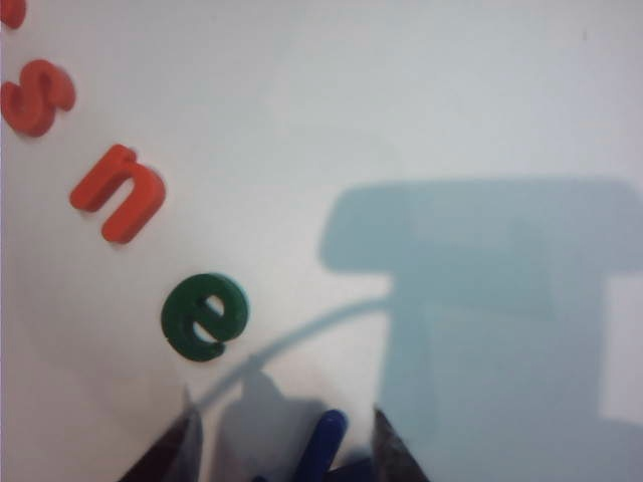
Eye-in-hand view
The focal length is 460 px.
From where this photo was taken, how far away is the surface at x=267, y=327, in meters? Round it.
About 0.13 meters
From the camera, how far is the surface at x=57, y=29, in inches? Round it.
About 6 inches
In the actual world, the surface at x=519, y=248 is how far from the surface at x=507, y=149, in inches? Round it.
About 1 inch
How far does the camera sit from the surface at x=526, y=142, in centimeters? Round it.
About 12 centimeters
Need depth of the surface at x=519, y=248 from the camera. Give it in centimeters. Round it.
About 12 centimeters
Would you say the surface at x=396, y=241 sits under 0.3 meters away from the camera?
Yes
